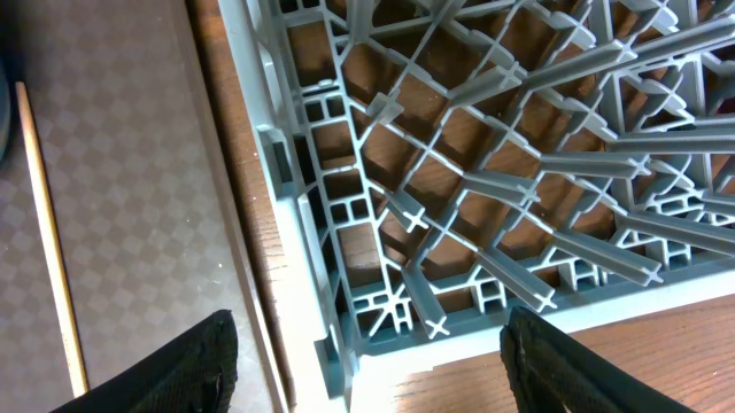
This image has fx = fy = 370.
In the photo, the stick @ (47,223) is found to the left of the gripper.
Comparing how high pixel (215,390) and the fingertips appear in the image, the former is lower.
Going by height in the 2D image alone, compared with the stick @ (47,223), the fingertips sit lower.
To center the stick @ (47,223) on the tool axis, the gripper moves 0.214 metres left and 0.043 metres down.
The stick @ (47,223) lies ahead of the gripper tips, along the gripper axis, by 0.148 metres.
